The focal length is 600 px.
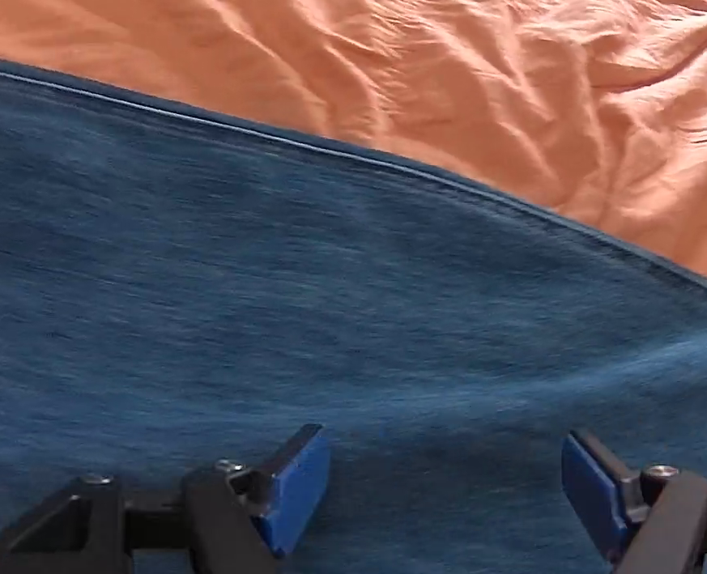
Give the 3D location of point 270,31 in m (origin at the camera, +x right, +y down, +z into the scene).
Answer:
(-0.057, -0.160, 0.355)

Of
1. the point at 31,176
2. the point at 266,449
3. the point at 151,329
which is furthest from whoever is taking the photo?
the point at 31,176

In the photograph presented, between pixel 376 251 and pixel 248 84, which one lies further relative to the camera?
pixel 248 84

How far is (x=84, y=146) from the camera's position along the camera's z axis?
29.5 cm

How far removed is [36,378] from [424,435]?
0.528ft

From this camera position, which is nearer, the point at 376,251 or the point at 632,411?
the point at 632,411

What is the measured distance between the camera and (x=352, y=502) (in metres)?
0.202

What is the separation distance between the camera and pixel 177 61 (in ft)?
1.115

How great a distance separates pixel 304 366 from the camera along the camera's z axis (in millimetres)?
236

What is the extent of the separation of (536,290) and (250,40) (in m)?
0.227

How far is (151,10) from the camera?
14.23 inches

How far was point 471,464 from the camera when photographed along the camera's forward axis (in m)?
0.209

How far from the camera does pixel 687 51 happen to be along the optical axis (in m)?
0.412

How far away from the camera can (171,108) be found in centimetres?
30.3

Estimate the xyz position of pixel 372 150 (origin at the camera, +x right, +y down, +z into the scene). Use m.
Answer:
(0.008, -0.067, 0.290)

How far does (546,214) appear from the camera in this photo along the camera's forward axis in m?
0.274

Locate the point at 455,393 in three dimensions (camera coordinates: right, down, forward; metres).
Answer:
(0.040, 0.042, 0.233)

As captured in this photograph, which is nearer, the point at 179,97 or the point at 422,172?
the point at 422,172

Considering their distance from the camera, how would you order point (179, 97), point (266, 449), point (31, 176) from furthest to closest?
point (179, 97) → point (31, 176) → point (266, 449)

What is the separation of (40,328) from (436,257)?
18.1cm

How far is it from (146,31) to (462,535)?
346mm

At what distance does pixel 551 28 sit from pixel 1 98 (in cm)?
36.6

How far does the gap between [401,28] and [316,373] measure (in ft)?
0.803
